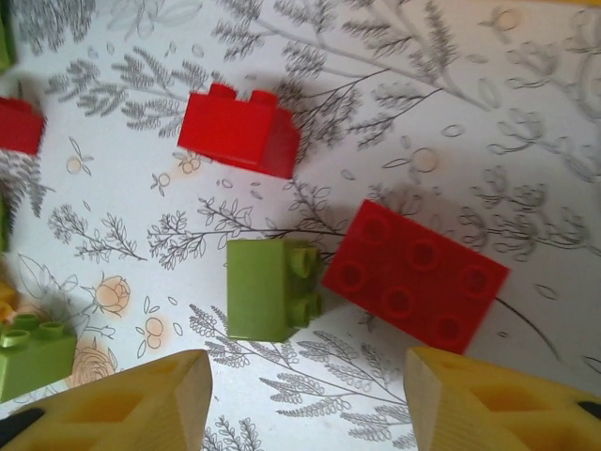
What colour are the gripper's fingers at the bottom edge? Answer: Yellow
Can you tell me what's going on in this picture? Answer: Several toy building bricks lie scattered on a pale surface printed with line drawings of plants, with a gripper's two fingers reaching in from the bottom.
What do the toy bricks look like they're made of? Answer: Plastic
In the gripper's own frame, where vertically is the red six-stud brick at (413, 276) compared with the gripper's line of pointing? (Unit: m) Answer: 0.011 up
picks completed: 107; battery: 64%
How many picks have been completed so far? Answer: So far, 107 picks have been completed.
